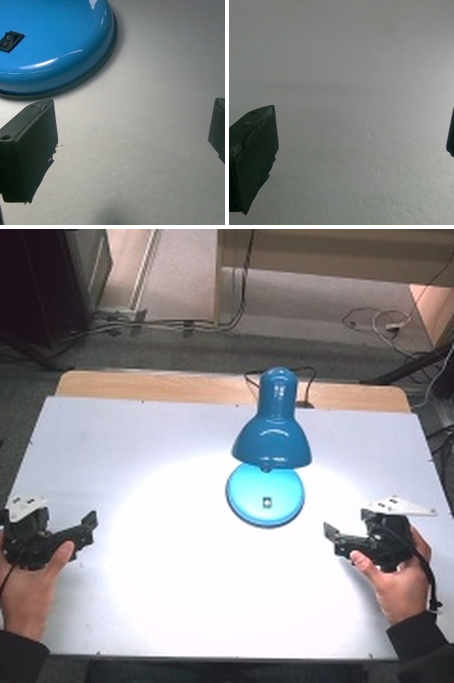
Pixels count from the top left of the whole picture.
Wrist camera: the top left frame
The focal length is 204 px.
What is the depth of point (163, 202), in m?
0.121
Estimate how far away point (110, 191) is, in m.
0.126
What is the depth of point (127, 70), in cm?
17.3
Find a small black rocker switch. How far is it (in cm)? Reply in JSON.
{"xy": [9, 40], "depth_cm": 16.4}
